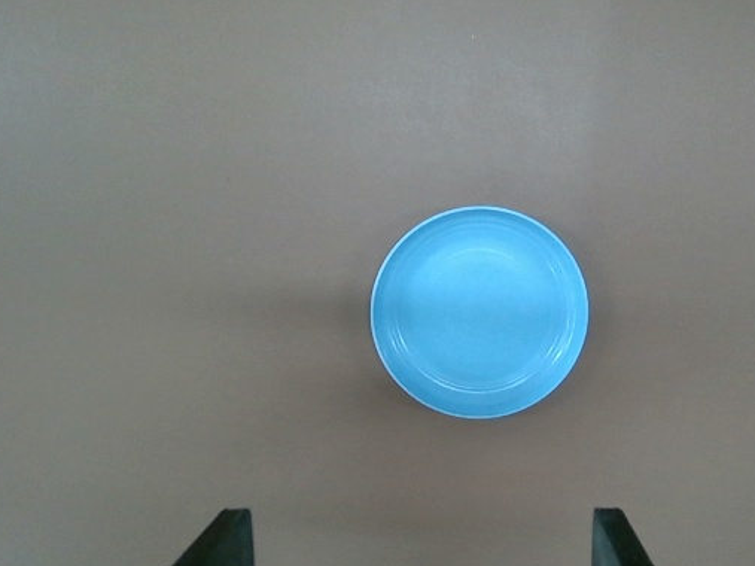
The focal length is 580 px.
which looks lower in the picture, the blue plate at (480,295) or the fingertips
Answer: The fingertips
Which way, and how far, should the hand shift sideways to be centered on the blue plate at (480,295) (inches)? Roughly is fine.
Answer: 1 in to the right
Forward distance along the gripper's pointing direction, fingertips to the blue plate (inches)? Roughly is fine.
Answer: 15 in
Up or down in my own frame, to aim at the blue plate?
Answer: Up
